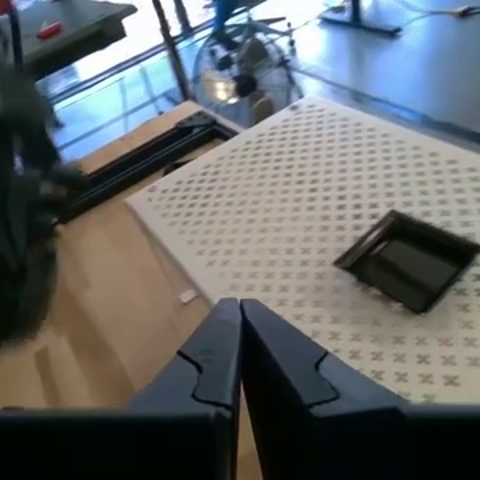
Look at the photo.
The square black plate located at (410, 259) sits 26.5 cm from the camera.
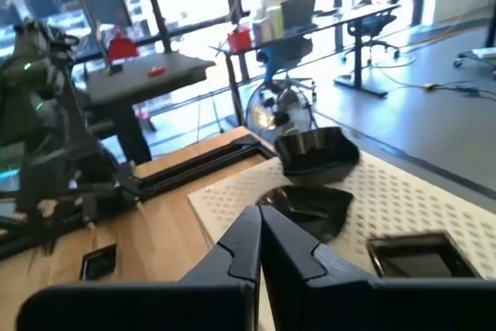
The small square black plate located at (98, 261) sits 52.3 cm from the camera.
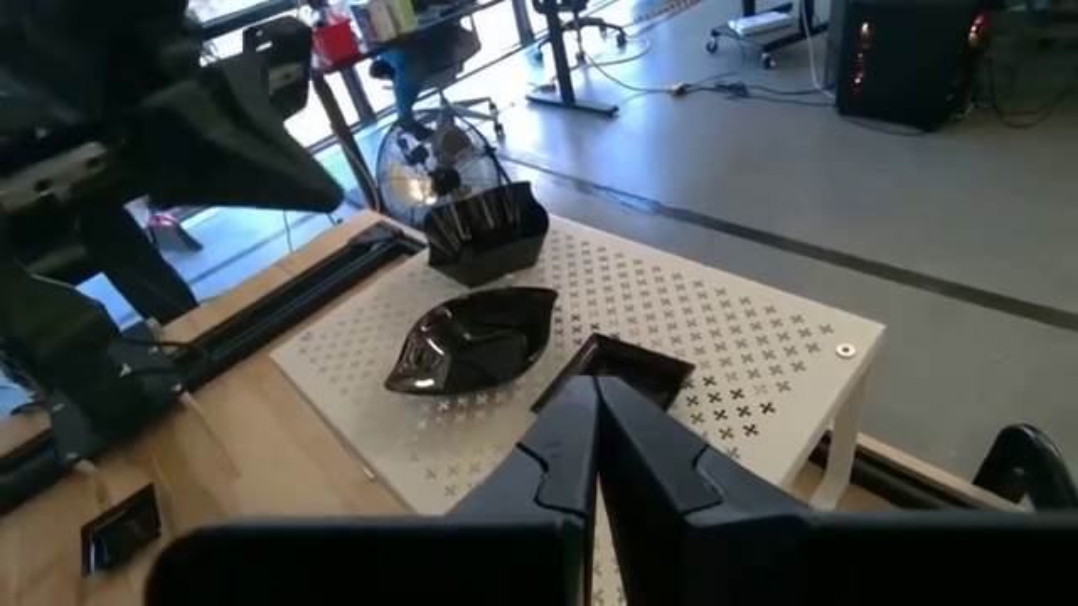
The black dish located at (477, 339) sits 31.3 cm from the camera.
